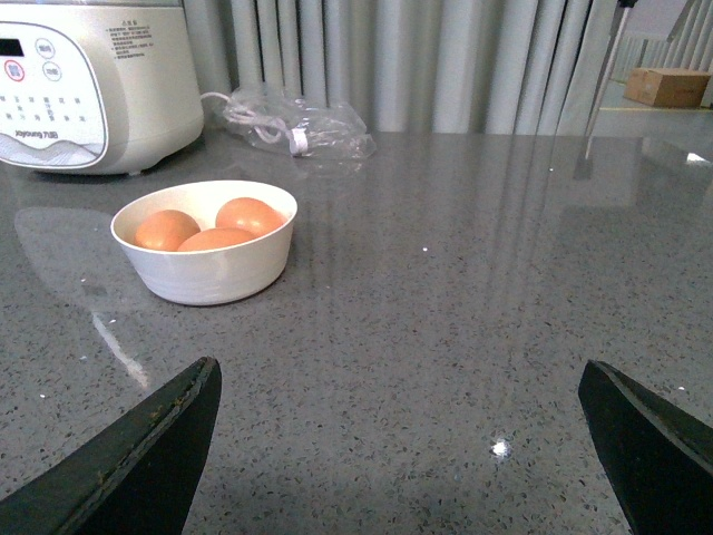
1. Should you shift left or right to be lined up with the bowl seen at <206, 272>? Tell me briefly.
Left, as far as I can tell.
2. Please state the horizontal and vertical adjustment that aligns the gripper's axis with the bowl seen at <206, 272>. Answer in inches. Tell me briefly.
It's 3.8 inches to the left and 2.3 inches down.
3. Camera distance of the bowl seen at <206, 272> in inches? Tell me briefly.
Looks like 10.2 inches.
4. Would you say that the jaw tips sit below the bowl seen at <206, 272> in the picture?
Yes.
